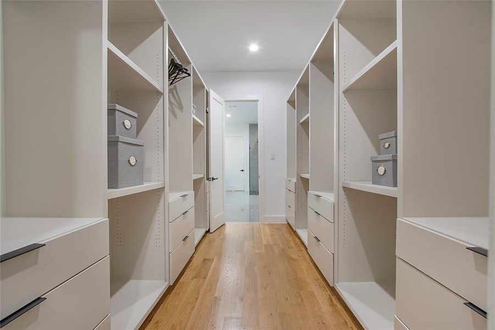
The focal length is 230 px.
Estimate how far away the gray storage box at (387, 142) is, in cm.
125.9
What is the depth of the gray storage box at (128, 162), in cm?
119.6
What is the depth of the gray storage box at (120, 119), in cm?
121.4
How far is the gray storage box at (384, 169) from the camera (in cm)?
122.6
